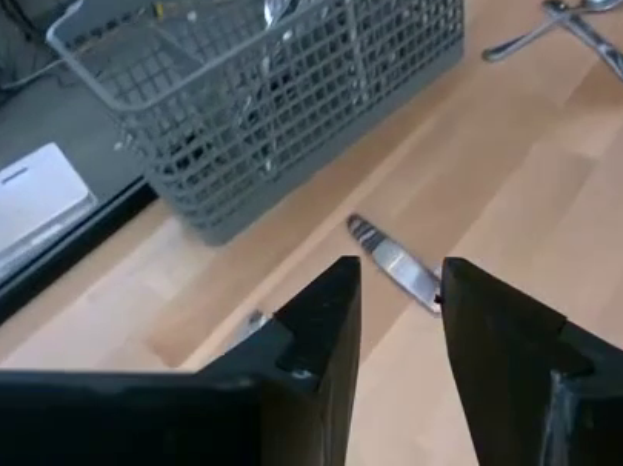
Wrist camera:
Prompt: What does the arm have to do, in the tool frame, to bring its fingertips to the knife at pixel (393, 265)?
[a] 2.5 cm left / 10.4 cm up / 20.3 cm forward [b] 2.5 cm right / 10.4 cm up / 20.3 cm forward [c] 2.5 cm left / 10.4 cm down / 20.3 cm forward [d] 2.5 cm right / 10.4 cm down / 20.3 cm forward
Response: d

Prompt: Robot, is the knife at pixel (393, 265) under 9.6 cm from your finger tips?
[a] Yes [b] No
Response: b

